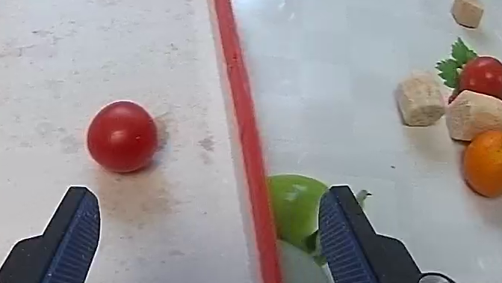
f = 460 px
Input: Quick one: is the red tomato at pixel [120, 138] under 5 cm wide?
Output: Yes
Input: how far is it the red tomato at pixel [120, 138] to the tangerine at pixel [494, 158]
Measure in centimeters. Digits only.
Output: 18.6
